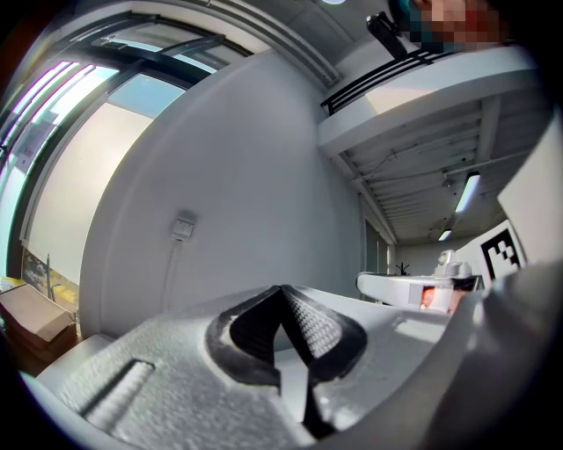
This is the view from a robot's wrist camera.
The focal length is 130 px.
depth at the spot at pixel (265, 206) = 0.73 m.
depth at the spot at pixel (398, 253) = 3.88 m.
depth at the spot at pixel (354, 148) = 1.39 m.
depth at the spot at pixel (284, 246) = 0.77 m.
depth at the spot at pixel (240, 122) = 0.71 m.
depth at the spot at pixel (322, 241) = 1.03 m.
